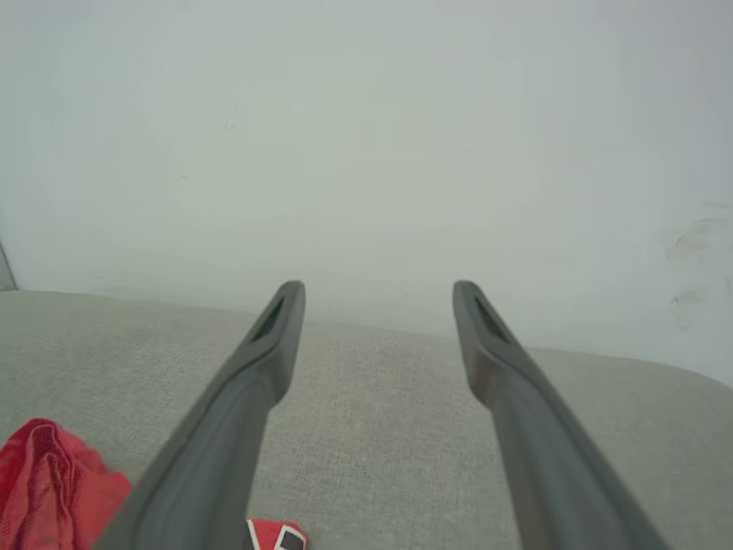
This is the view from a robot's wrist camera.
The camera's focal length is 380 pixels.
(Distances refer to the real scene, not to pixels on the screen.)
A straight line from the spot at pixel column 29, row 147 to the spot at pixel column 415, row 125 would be 79.9 centimetres long.
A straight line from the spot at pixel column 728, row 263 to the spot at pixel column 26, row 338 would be 95.5 centimetres long.
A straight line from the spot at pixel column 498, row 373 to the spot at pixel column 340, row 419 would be 26.8 centimetres long.
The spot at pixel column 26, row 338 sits 44.1 centimetres from the camera.
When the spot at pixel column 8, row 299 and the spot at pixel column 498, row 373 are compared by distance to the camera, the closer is the spot at pixel column 498, row 373.
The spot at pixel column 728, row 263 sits 52.5 centimetres from the camera.
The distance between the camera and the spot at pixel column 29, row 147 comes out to 75.5 centimetres.
